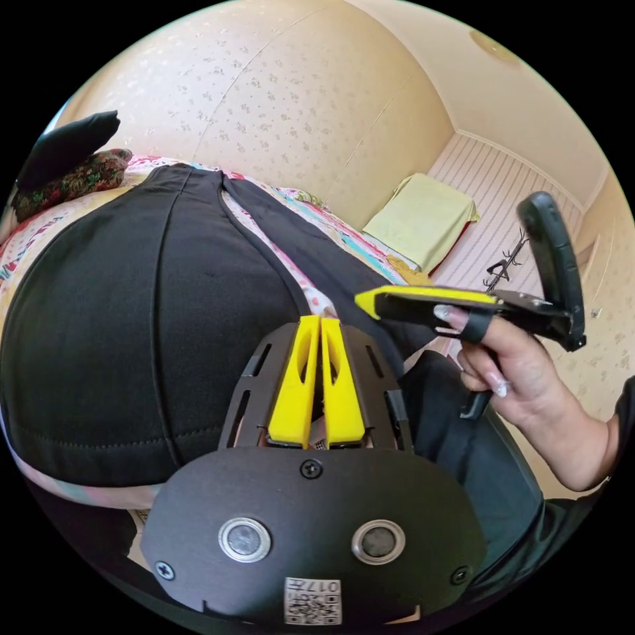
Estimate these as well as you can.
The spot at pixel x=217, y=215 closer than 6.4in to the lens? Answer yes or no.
No.
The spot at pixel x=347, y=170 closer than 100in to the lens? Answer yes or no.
Yes.
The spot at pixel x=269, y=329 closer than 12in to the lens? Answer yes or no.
Yes.
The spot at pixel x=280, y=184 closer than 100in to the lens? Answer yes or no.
Yes.
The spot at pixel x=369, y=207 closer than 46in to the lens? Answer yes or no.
No.
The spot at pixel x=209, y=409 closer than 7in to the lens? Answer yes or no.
Yes.
